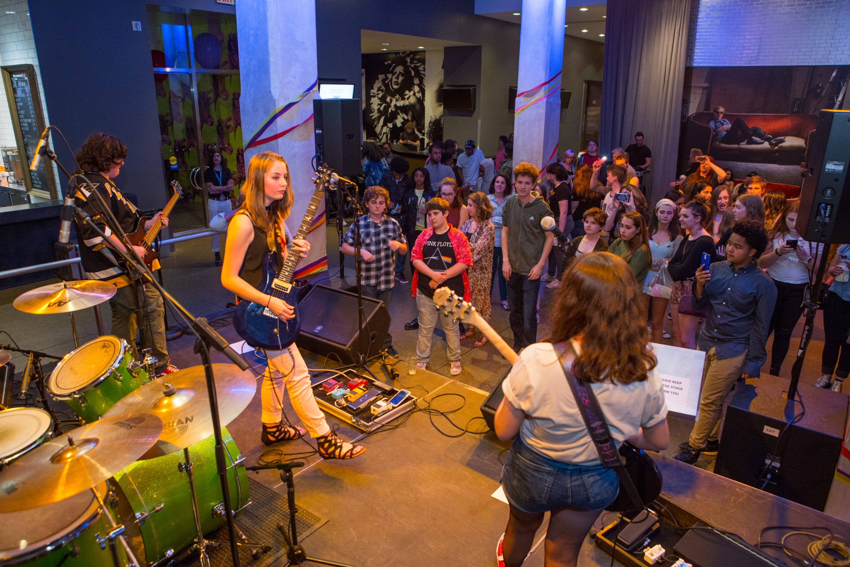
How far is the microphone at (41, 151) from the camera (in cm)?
237.9
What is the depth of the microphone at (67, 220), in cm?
188.8
